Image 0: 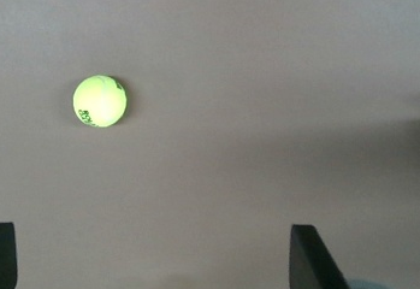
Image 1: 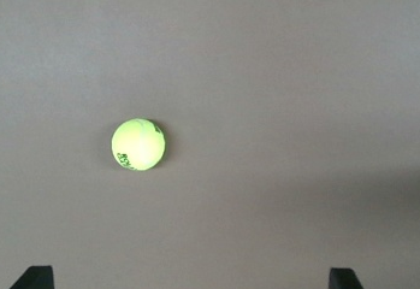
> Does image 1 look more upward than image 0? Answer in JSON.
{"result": "yes"}
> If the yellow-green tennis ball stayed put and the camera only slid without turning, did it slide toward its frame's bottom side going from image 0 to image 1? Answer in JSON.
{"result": "no"}
